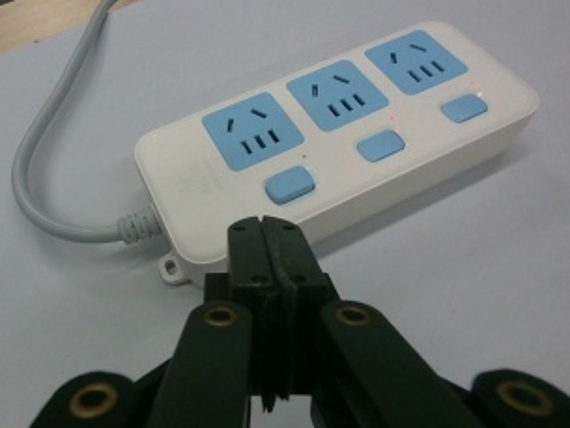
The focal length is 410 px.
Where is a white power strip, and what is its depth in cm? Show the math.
Location: (322, 146)
Endpoints: (159, 217), (512, 73)
Apparent size = sqrt((512 - 159)^2 + (217 - 73)^2) = 381 px
Physical size ≈ 16.6 cm
Distance = focal length * physical size / apparent size = 410 * 16.6 / 381 = 17.9 cm
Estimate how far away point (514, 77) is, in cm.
17.6
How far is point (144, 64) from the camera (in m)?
0.25
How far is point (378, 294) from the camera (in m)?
0.17
